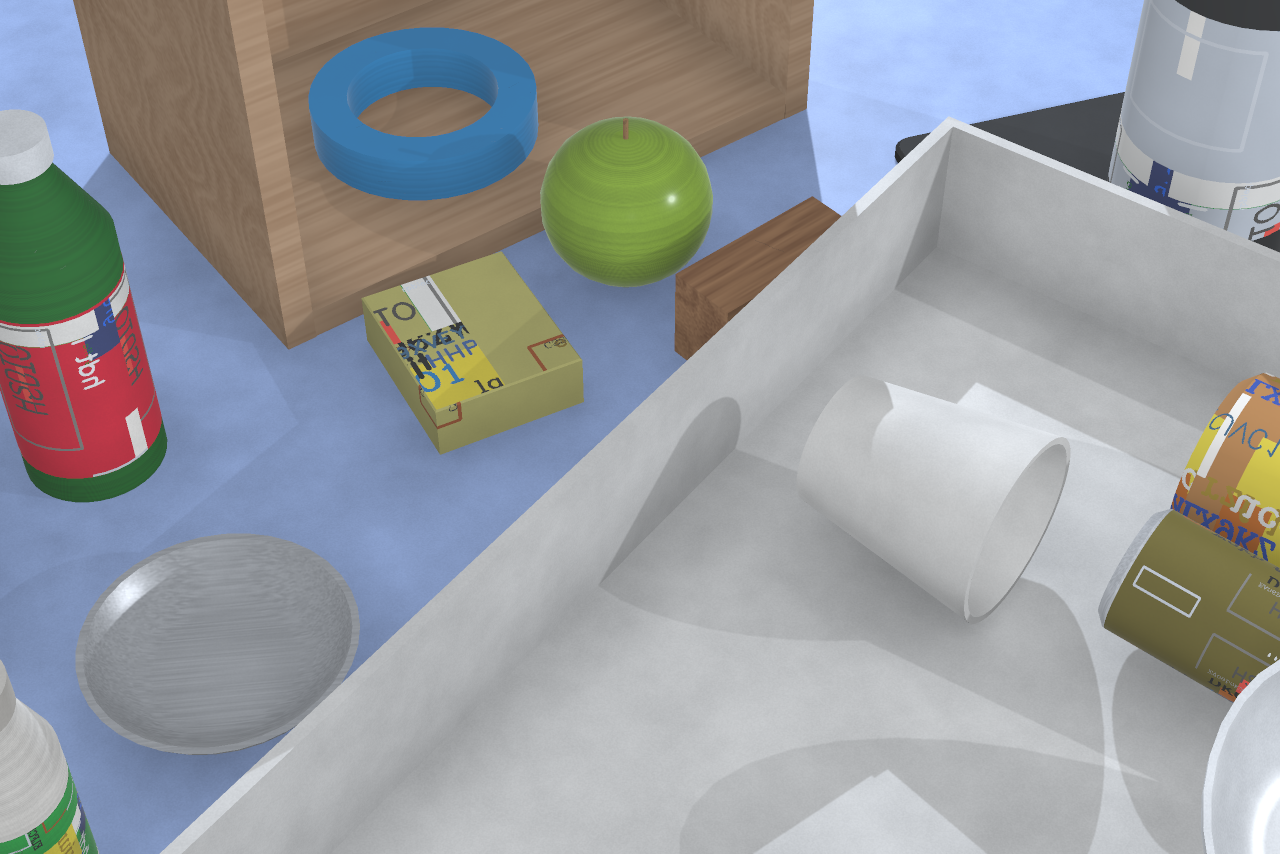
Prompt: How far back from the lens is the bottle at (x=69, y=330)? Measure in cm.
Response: Measured from the camera, the bottle at (x=69, y=330) is 78.1 cm away.

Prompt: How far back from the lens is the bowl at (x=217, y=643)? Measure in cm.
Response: Measured from the camera, the bowl at (x=217, y=643) is 78.8 cm away.

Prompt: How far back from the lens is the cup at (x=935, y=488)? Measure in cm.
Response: Measured from the camera, the cup at (x=935, y=488) is 75.3 cm away.

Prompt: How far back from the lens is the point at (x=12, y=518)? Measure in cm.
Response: Measured from the camera, the point at (x=12, y=518) is 84.1 cm away.

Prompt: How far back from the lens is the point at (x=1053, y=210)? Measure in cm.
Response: Measured from the camera, the point at (x=1053, y=210) is 90.2 cm away.

